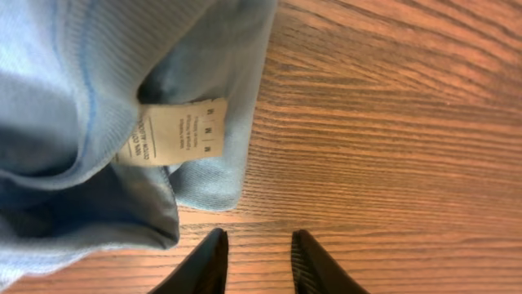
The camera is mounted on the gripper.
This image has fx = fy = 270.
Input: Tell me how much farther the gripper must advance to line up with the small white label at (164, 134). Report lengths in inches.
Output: Around 0.4 in
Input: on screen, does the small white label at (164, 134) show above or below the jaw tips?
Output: Above
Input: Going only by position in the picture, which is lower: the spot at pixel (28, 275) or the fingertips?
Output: The spot at pixel (28, 275)
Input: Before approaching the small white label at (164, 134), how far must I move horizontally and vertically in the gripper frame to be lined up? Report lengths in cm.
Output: 3.2 cm left, then 3.7 cm up
